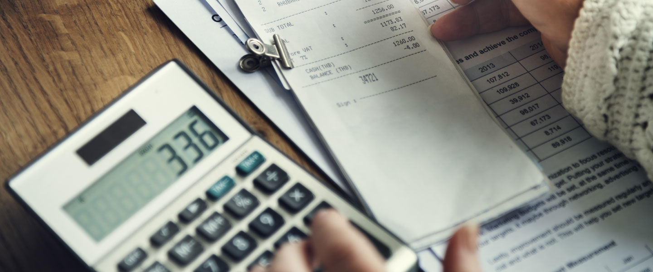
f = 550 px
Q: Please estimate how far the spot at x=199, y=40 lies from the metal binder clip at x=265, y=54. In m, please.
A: 0.041
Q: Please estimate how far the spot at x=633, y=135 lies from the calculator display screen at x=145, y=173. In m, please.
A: 0.228
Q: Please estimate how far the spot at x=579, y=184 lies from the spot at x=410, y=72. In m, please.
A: 0.103
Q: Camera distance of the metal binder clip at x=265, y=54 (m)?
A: 0.295
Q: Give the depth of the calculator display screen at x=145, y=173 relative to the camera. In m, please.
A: 0.245
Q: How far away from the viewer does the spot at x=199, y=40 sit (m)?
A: 0.306
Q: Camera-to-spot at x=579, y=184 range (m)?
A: 0.270
